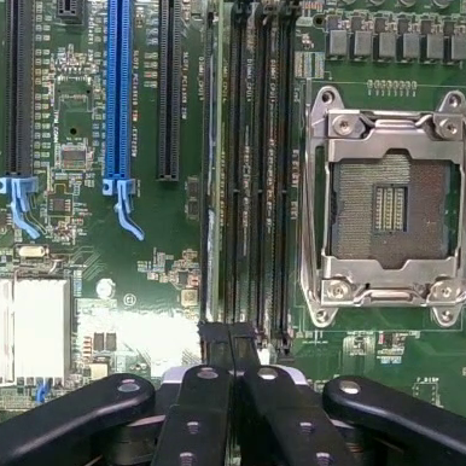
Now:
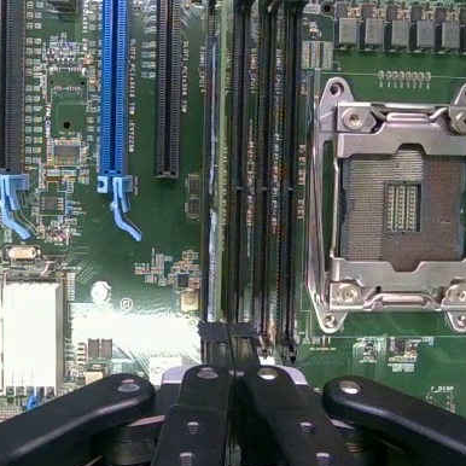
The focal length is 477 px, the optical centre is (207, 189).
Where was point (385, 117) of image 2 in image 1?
[374, 124]
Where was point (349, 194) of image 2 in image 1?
[340, 197]
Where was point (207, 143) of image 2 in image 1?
[205, 147]
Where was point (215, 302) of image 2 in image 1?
[213, 297]
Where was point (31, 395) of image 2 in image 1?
[40, 385]
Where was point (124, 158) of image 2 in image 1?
[128, 162]
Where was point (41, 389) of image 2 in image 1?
[50, 379]
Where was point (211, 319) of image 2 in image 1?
[210, 314]
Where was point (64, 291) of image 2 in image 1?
[71, 288]
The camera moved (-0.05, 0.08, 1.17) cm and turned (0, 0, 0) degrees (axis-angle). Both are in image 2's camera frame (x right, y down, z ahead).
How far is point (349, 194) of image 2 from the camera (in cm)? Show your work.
In image 1: (340, 197)
Lens distortion: small
Corrected for the turn = (340, 197) rotated by (0, 0, 0) degrees = (340, 197)
Shift in x = 340 - 349 = -9 px, too small to triangulate
Depth by eye ≈ 19.0 cm
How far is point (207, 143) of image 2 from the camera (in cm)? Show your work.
In image 1: (205, 147)
Lens distortion: small
Corrected for the turn = (205, 147) rotated by (0, 0, 0) degrees = (205, 147)
Shift in y = 147 - 143 = 4 px, too small to triangulate
Depth by eye ≈ 18.9 cm
